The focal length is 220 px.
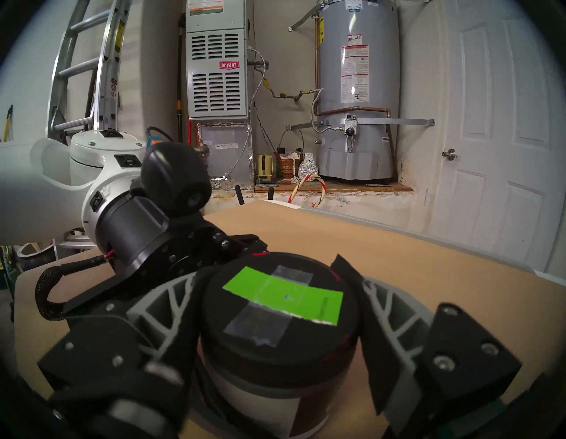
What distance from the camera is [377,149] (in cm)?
145.3

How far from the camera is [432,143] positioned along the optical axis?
127.7 centimetres

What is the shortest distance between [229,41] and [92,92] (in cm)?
89.7

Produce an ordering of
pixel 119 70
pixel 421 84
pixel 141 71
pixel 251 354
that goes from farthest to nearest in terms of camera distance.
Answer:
pixel 421 84 > pixel 141 71 > pixel 119 70 > pixel 251 354

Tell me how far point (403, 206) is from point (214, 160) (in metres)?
1.382

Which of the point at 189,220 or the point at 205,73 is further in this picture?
the point at 205,73

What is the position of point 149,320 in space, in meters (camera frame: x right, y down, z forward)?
(-0.045, 0.036, 0.067)

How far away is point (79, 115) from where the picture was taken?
1108 mm

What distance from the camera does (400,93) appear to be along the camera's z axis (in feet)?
4.953

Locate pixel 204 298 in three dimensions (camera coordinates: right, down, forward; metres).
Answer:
(-0.031, 0.035, 0.086)

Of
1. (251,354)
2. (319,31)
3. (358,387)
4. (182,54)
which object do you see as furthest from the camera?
(182,54)

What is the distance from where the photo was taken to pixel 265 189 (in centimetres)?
142.8

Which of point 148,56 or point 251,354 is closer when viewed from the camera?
point 251,354

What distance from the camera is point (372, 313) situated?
80mm

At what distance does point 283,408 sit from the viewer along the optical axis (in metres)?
0.070

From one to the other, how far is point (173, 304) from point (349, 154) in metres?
1.544

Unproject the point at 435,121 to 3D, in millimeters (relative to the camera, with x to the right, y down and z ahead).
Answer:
(996, -596, 1226)

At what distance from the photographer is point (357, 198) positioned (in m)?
1.422

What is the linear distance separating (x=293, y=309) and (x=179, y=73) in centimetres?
207.0

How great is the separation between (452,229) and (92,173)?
1.566m

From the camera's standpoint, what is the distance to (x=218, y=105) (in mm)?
1223

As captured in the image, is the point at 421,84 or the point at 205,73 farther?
the point at 421,84

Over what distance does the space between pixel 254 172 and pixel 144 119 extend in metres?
0.791
